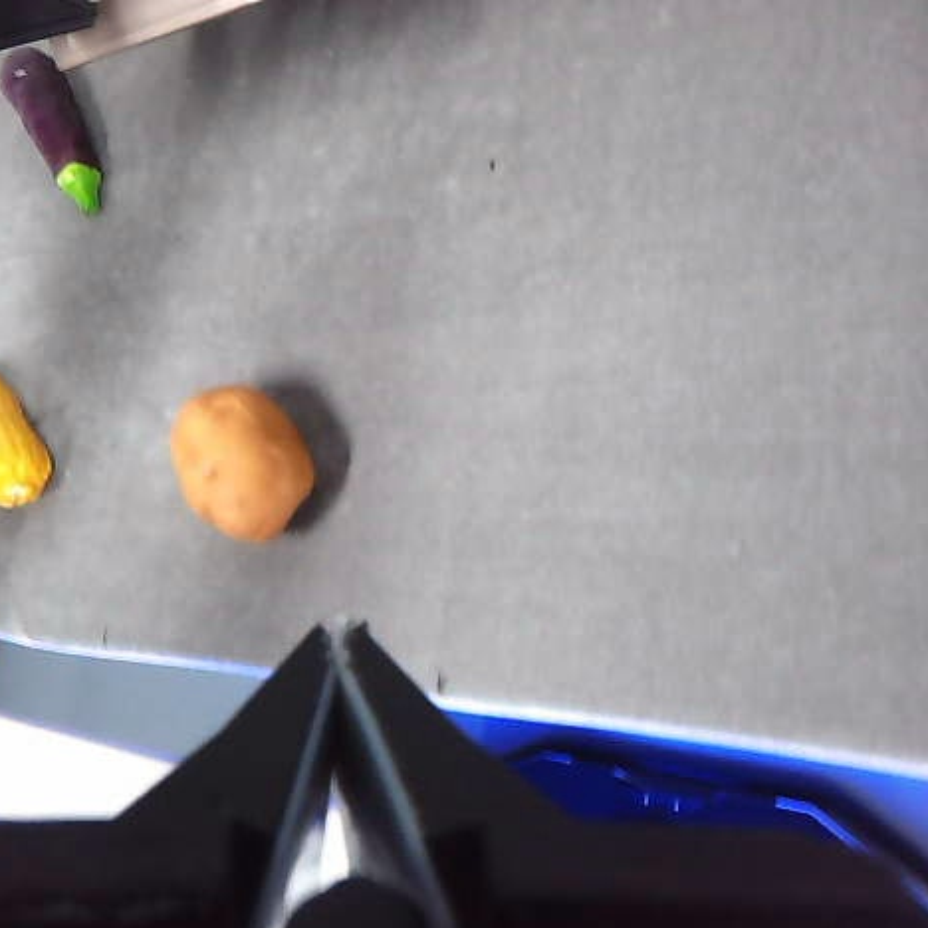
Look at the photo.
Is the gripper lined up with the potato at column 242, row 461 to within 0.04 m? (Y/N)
N
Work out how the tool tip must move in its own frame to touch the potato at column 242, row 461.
left 0.048 m; down 0.074 m; forward 0.288 m
